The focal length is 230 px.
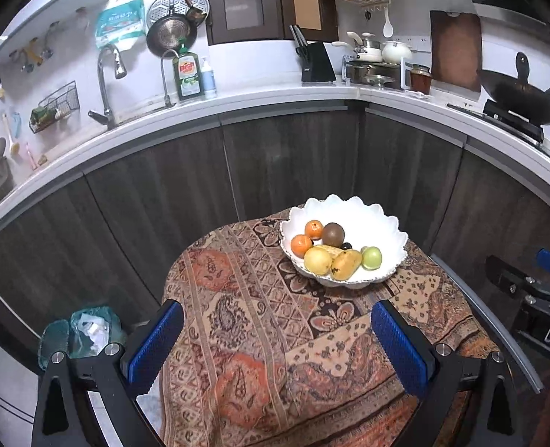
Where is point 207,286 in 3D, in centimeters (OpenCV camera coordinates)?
(-14.4, 13.4, 46.0)

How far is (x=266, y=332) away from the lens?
37.0cm

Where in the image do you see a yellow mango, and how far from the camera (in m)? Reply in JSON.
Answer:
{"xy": [345, 265], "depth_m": 0.420}

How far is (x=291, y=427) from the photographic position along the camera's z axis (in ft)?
0.754

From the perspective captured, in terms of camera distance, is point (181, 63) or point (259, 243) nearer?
point (259, 243)

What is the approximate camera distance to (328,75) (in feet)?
3.171

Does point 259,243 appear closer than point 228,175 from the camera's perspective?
Yes

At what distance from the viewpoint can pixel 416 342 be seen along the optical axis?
0.067 metres

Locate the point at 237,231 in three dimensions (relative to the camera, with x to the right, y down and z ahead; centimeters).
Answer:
(-9.8, 2.1, 60.1)

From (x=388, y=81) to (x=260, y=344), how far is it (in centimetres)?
112.1

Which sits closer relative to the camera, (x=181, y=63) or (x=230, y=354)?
(x=230, y=354)

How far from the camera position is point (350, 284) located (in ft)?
1.239

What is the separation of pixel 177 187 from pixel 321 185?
1.520 ft

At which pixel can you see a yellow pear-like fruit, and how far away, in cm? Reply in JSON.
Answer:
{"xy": [318, 260], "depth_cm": 43.2}

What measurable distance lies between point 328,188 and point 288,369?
0.616 meters

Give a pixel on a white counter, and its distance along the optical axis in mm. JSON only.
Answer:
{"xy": [264, 99], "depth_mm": 521}

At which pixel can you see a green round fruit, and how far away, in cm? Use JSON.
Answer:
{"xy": [371, 258], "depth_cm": 43.3}

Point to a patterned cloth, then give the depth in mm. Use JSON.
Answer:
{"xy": [250, 341], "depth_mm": 356}

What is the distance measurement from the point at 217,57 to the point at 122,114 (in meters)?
0.508

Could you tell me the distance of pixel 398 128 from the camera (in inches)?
20.61

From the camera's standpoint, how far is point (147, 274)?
0.683 meters

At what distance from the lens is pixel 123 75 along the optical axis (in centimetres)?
54.9

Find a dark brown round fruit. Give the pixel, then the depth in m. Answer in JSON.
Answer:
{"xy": [333, 234], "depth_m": 0.487}
